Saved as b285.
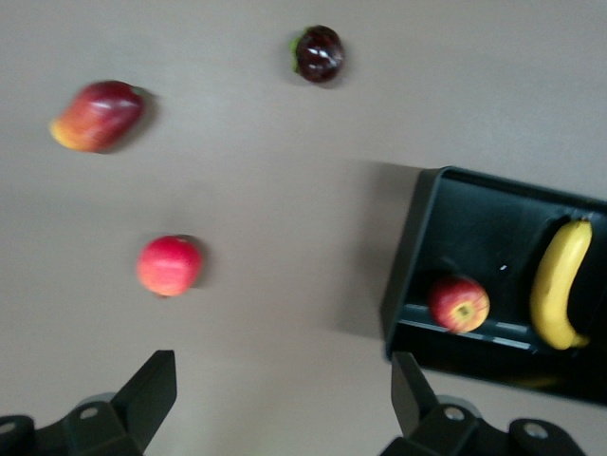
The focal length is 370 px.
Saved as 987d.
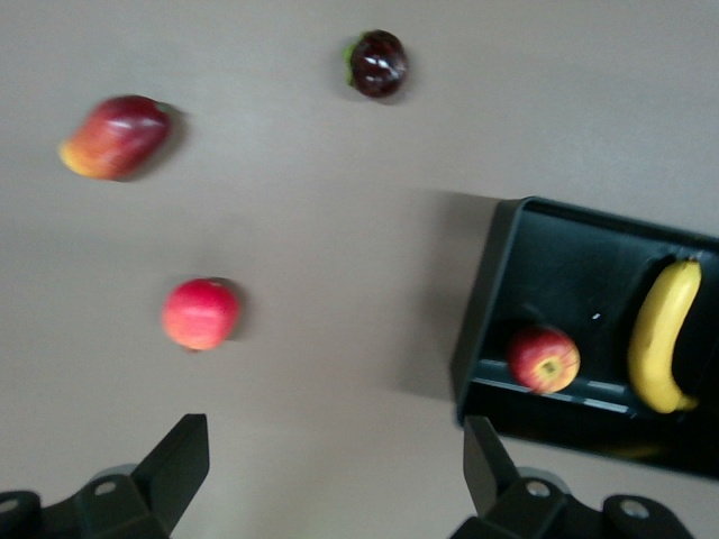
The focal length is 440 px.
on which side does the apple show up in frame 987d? Right
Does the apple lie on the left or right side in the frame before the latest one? Right
